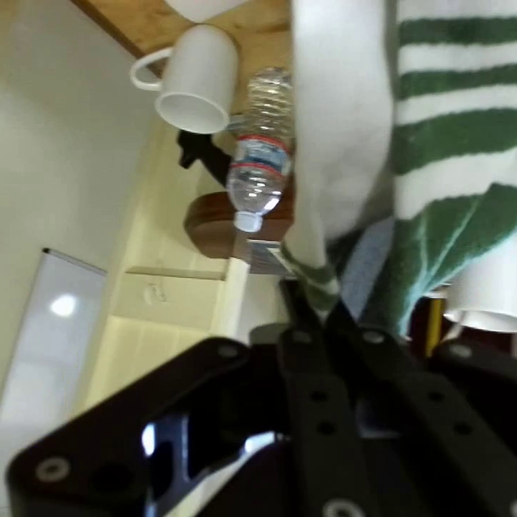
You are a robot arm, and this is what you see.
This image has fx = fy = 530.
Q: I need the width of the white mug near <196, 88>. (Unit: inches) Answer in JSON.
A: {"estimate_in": 4.3}
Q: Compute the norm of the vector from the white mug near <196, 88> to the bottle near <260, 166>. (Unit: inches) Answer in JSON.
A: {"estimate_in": 4.3}
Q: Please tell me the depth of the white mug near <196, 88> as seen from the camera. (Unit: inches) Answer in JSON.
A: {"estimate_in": 21.4}
